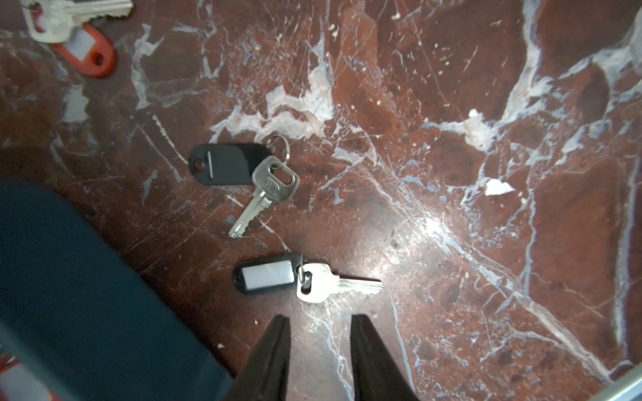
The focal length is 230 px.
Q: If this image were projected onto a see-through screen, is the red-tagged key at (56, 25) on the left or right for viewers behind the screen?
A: right
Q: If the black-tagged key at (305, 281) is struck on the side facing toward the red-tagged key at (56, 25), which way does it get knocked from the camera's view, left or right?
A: right
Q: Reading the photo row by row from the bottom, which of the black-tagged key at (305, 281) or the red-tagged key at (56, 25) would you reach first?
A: the black-tagged key
